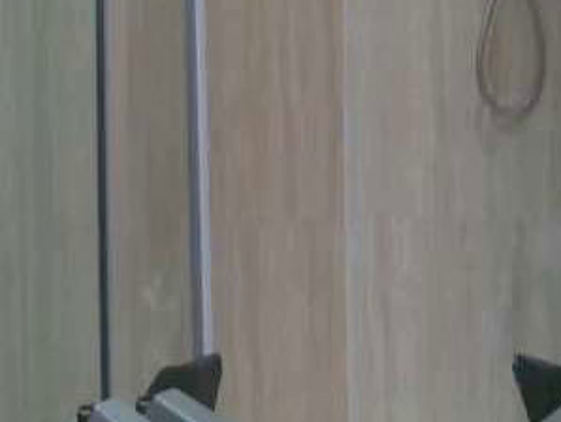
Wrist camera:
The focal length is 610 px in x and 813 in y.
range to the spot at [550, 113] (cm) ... 103.5
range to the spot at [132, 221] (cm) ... 97.7
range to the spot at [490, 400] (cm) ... 112.2
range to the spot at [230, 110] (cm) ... 112.7
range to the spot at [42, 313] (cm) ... 86.1
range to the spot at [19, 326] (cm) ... 84.5
